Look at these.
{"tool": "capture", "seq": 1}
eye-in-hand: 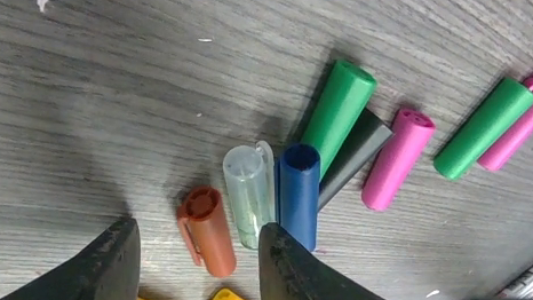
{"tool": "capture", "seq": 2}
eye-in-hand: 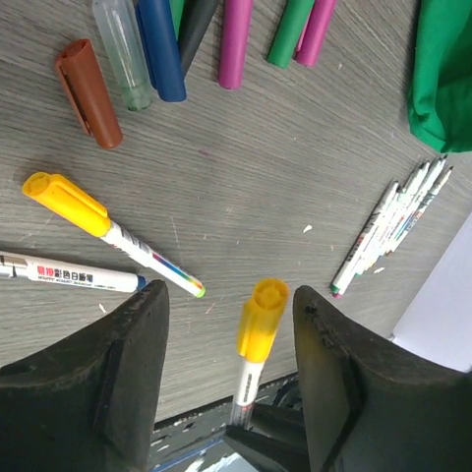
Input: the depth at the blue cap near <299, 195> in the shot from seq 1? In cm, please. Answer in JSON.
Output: {"estimate_cm": 13.8}
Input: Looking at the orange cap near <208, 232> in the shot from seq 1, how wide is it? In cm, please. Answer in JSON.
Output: {"estimate_cm": 1.6}
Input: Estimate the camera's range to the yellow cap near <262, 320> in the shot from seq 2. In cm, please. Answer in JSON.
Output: {"estimate_cm": 14.2}
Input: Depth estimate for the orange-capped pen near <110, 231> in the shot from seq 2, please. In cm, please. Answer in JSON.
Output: {"estimate_cm": 19.8}
